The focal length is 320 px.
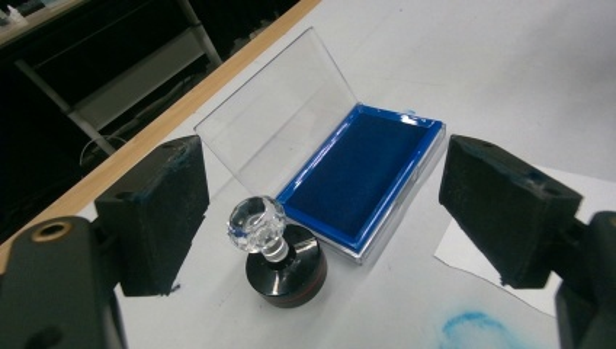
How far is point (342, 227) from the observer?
0.727 feet

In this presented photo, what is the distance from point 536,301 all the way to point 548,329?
0.046ft

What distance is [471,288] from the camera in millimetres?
186

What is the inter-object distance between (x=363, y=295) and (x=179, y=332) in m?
0.13

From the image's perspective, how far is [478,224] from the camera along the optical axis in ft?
0.29

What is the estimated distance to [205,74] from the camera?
1.91 meters

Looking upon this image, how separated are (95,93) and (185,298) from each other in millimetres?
1570

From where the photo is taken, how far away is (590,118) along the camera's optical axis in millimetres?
238

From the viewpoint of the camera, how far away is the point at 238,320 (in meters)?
0.21

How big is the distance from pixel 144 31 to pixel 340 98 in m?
1.60

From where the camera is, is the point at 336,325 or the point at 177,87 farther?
the point at 177,87

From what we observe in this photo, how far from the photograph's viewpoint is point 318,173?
262 mm

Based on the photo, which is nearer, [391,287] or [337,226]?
[391,287]

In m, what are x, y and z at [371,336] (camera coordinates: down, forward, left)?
(0.095, 0.185, -0.037)

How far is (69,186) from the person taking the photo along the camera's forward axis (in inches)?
57.55

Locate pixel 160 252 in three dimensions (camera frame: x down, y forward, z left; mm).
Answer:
(18, 74, 35)

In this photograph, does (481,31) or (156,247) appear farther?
(481,31)

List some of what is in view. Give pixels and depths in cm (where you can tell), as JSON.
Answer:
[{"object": "stamp", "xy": [281, 255], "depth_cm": 19.9}, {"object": "faceted clear knob", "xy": [256, 221]}]
